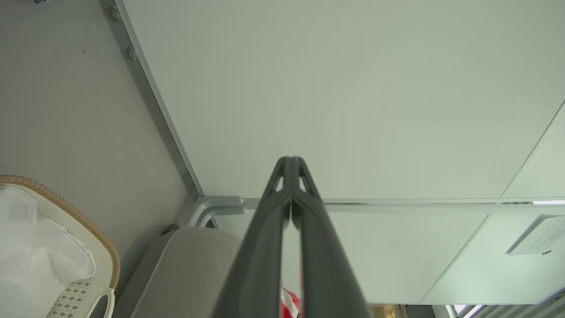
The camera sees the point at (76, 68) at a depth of 45.8 centimeters.
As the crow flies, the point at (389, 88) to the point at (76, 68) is 73.6 centimeters.
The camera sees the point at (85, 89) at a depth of 48.3 centimeters.
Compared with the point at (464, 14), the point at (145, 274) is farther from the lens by 17.2 centimeters.
